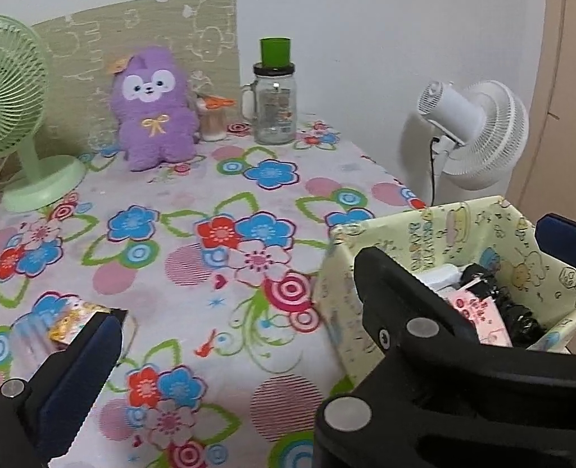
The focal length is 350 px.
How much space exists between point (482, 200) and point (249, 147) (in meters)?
0.42

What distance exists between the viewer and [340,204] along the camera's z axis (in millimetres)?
462

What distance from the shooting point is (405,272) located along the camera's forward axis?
93 millimetres

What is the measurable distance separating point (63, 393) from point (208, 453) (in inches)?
7.31

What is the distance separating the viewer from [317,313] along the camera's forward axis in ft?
1.05

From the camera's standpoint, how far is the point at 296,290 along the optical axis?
1.129ft

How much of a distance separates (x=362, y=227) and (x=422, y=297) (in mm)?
185

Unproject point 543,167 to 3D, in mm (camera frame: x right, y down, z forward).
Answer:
(937, -224, 994)

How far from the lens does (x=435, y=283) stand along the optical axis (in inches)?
11.45

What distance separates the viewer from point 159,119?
0.51m

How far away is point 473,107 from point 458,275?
591mm

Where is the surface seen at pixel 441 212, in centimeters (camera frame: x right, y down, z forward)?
(13.5, -1.8, 28.2)

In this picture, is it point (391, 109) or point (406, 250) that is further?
point (391, 109)

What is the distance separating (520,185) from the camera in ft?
3.68

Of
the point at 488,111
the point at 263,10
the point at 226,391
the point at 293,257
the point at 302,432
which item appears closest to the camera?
the point at 302,432

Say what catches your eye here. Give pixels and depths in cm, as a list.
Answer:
- white floor fan (479, 133): 70.5 cm
- packet (74, 319): 26.9 cm
- small cup (214, 117): 59.5 cm
- green lid (275, 54): 51.5 cm
- flowered table (169, 274): 35.6 cm
- purple plush toy (155, 111): 50.9 cm

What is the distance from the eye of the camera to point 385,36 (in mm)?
700

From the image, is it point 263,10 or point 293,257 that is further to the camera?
point 263,10
